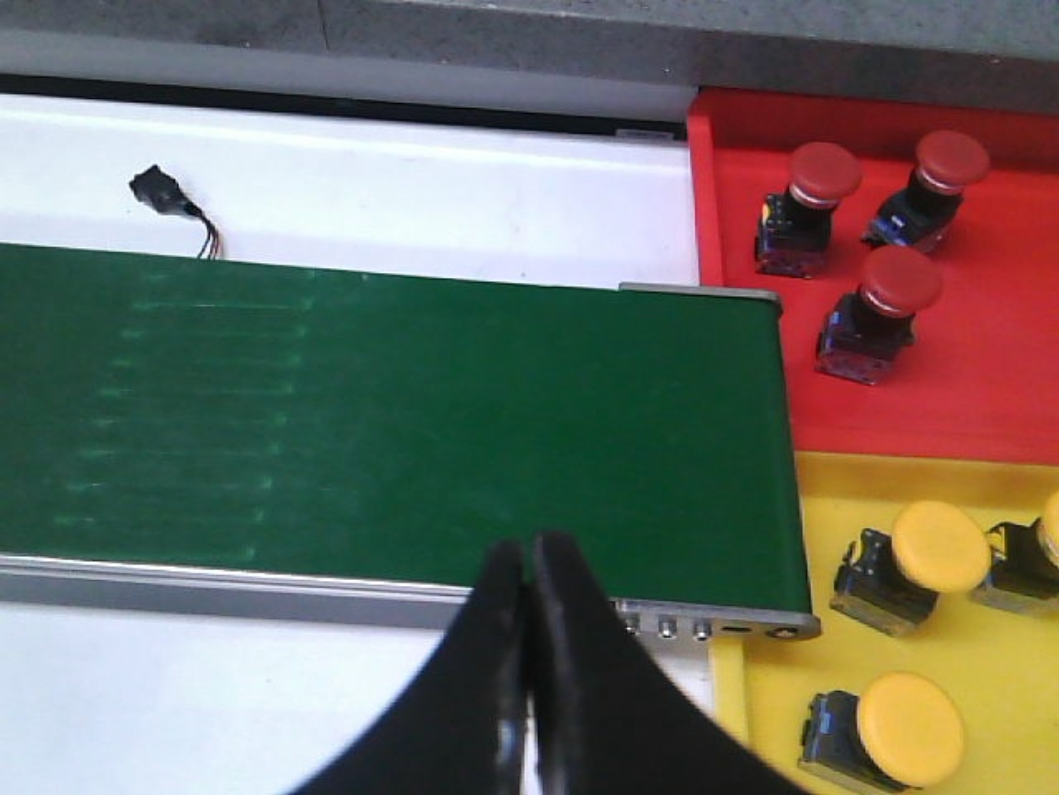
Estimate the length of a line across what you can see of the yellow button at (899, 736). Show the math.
Physical span ≈ 3.5 cm
Edges: (870, 756), (950, 703)
Apparent span = √((950 - 870)² + (756 - 703)²) = 96 px
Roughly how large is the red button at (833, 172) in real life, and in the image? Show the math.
Physical span ≈ 3.5 cm
Edges: (791, 172), (861, 172)
Apparent span = 861 - 791 = 70 px
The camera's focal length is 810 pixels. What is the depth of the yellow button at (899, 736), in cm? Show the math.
Distance from the camera = focal length × physical span / apparent span = 810 × 3.5 / 96 = 29.5 cm
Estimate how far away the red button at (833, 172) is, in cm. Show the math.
Distance from the camera = focal length × physical span / apparent span = 810 × 3.5 / 70 = 40.5 cm
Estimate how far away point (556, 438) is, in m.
0.35
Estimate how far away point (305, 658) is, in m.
0.36
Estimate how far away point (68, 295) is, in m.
0.38
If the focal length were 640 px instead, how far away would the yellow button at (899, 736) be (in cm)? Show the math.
Distance from the camera = focal length × physical span / apparent span = 640 × 3.5 / 96 = 23.3 cm
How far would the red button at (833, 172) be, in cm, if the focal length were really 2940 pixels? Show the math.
Distance from the camera = focal length × physical span / apparent span = 2940 × 3.5 / 70 = 147.0 cm
